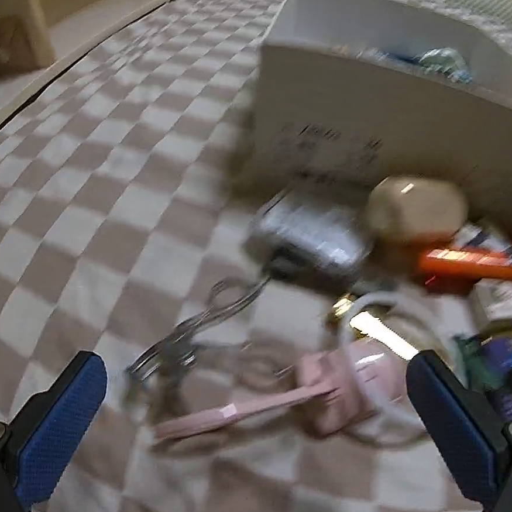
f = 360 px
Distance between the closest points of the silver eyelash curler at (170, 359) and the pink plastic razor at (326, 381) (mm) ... 18mm
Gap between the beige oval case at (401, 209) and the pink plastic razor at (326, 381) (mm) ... 70mm
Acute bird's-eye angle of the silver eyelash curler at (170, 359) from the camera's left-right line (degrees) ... 53°
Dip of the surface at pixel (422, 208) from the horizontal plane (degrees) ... 45°
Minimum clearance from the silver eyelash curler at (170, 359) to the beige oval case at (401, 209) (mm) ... 70mm
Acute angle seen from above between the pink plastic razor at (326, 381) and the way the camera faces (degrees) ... 80°
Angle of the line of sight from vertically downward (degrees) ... 38°
